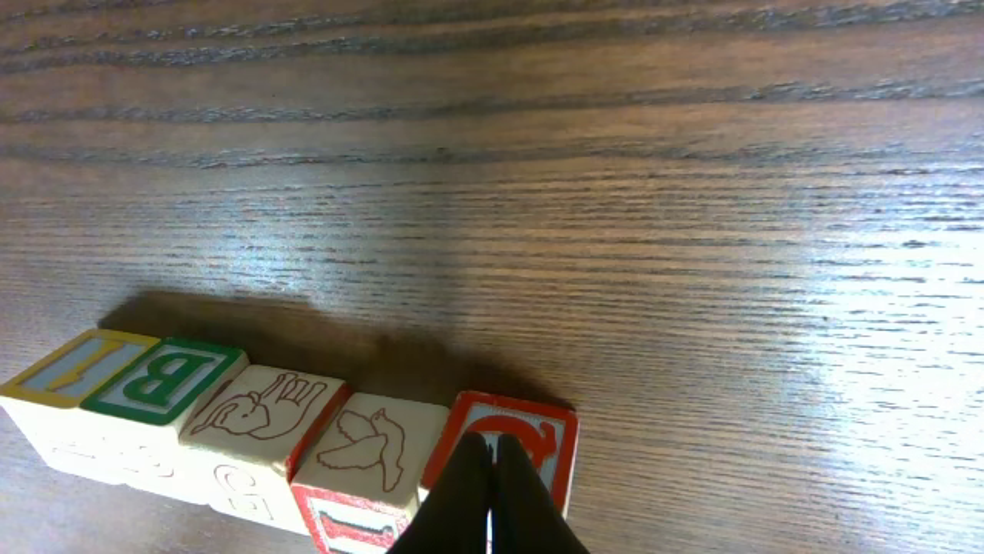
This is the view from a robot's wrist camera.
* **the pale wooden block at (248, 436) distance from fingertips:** 0.06 m
